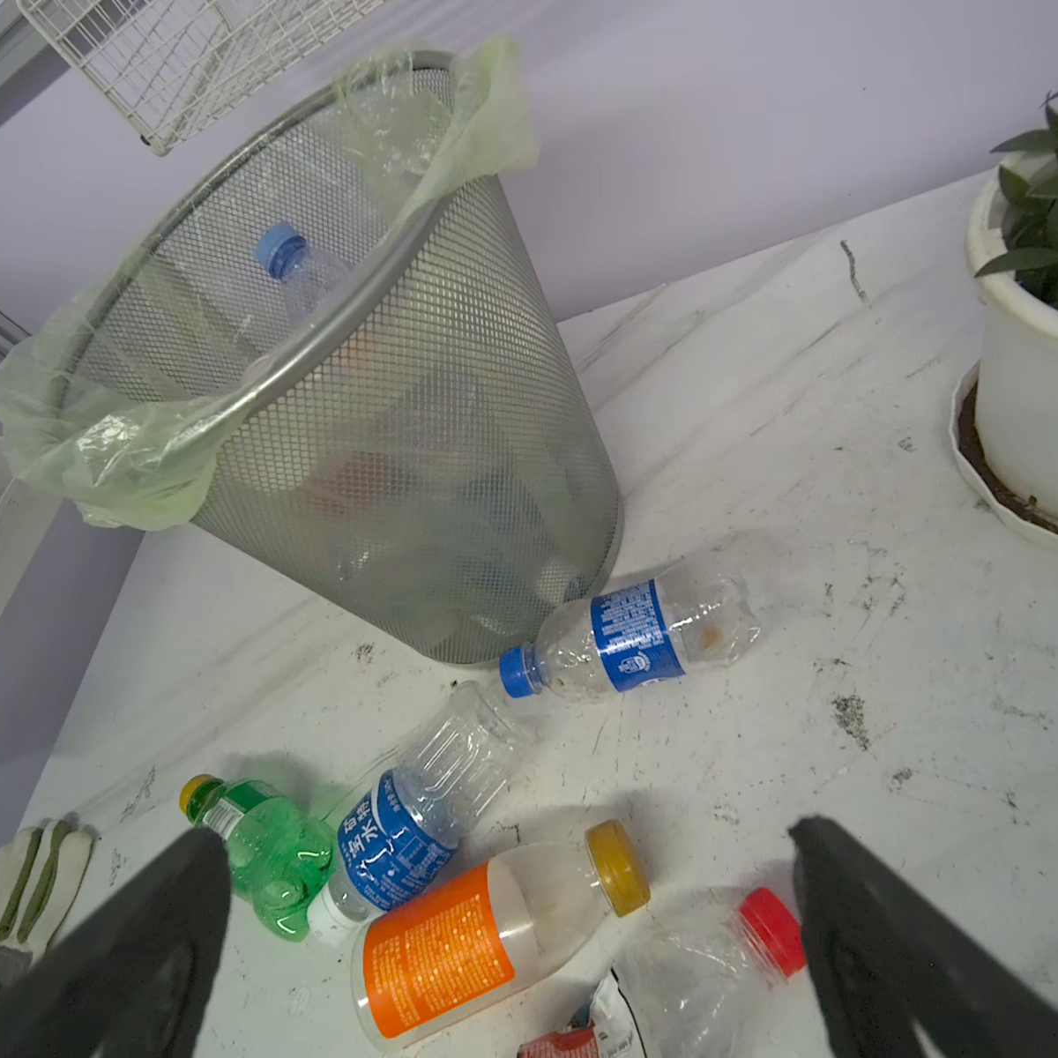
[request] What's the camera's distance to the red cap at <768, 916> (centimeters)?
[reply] ~27.4 cm.
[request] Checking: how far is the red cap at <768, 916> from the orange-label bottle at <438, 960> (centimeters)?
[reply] ~16.2 cm.
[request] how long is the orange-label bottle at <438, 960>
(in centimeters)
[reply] ~7.5 cm.
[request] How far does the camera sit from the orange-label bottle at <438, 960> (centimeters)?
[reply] ~30.0 cm.
